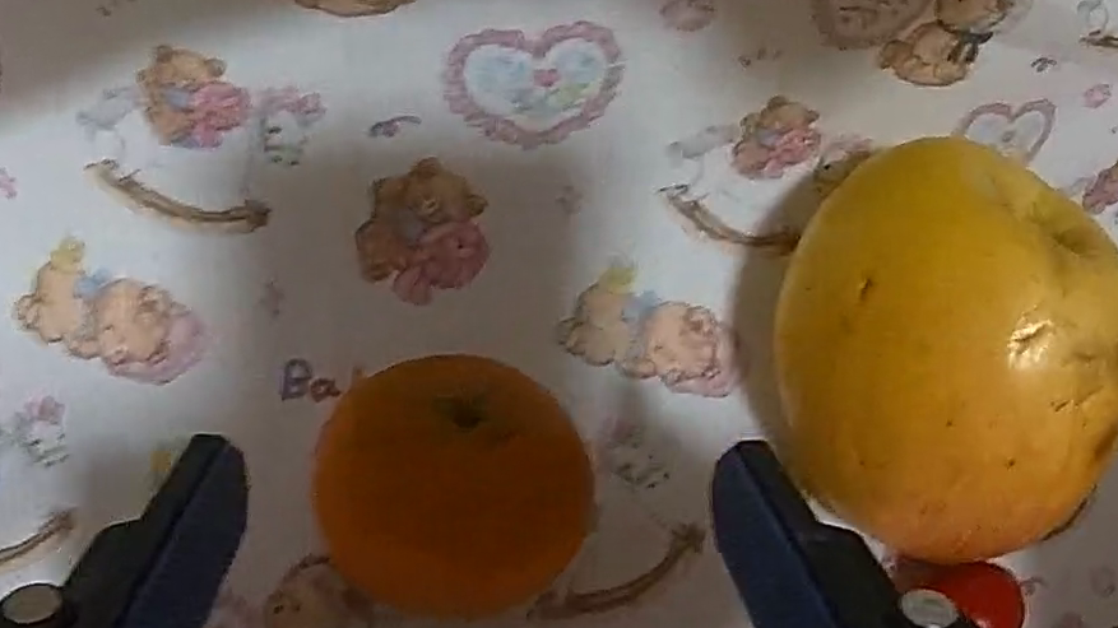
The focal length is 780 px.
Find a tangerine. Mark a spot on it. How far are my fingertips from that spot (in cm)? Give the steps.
Where the fingertips would meet: at (471, 444), depth ~ 13.1 cm
Tangerine: at (451, 469), depth ~ 12.3 cm
Ahead = object depth - fingertip depth = 12.3 - 13.1 = -0.8 cm
Right of the fingertips ~ -0.3 cm
Down from the fingertips ~ 0.2 cm
Straight-line distance = sqrt(ahead**2 + right**2 + down**2) = sqrt((-0.8)**2 + (-0.3)**2 + 0.2**2) = 0.9 cm
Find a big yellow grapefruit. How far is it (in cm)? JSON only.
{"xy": [955, 319], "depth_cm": 11.9}
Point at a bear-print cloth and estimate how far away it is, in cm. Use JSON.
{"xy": [302, 71], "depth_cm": 15.2}
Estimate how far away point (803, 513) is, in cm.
9.3
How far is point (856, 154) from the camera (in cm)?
17.9
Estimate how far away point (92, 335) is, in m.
0.170
